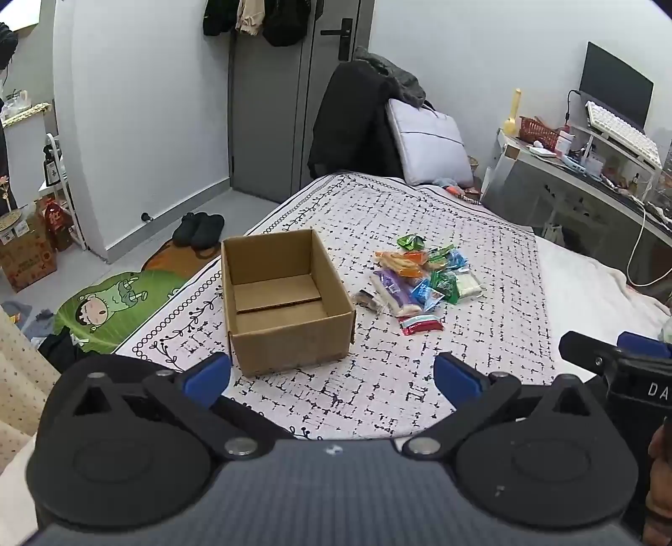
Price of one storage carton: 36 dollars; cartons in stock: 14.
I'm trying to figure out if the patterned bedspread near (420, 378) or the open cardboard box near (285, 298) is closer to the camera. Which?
patterned bedspread
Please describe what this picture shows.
The picture shows a small bedroom in which a cardboard box and a pile of colourful packaged items rest on a bed with a black-and-white patterned cover, with a robotic device in the foreground and a desk holding a monitor and keyboard to the right.
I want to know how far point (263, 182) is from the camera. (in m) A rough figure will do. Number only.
1.69
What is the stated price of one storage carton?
The stated price of one storage carton is 36 dollars.
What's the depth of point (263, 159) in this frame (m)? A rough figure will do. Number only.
1.61
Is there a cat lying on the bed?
No, there is not.
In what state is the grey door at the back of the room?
The grey door is shut.
